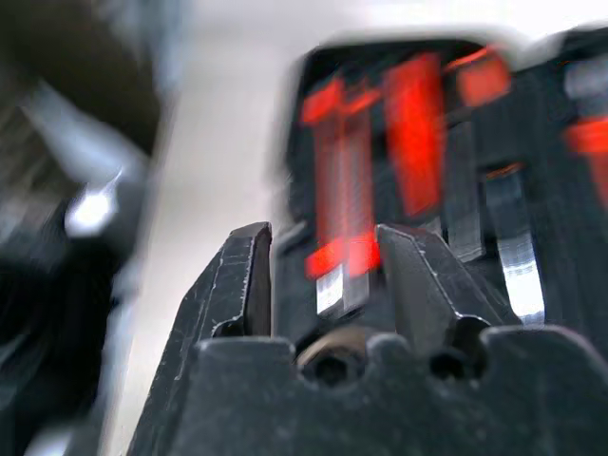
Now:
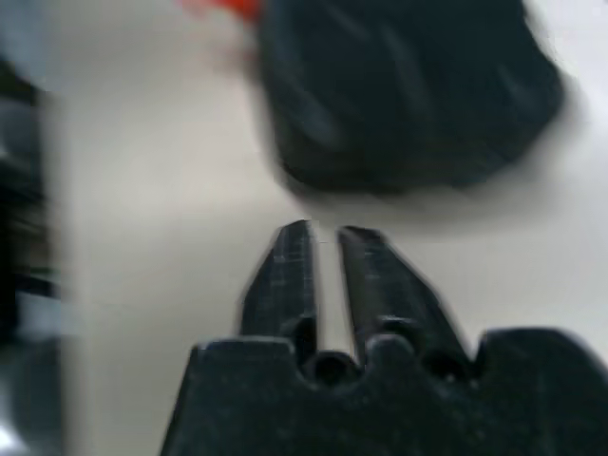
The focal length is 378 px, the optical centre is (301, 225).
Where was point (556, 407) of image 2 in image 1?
on the gripper
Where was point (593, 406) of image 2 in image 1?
on the gripper
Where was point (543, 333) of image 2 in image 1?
on the gripper
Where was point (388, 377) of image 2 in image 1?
on the gripper
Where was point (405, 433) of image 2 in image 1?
on the gripper
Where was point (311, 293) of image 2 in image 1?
on the gripper
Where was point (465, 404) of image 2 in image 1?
on the gripper
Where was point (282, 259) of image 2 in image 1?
on the gripper
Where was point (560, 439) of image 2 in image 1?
on the gripper
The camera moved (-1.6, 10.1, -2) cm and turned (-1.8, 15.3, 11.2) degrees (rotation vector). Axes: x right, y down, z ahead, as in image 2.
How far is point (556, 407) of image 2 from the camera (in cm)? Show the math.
Same point in image 1: it moves with the camera, so can't triangulate
Depth ≈ 5.1 cm
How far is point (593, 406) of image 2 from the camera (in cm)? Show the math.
Same point in image 1: it moves with the camera, so can't triangulate
Depth ≈ 5.1 cm
